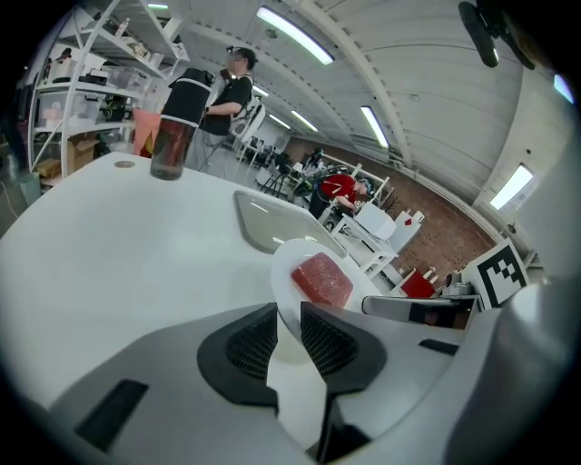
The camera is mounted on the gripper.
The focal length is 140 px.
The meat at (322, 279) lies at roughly 12.9cm from the camera.
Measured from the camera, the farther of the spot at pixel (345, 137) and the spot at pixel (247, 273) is the spot at pixel (345, 137).
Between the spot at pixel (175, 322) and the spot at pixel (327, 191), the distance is 177.8cm.
